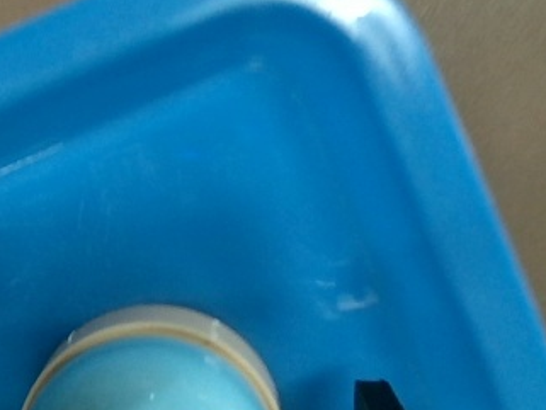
| distance from camera to the tray floor at <169, 121> | 0.16 metres |
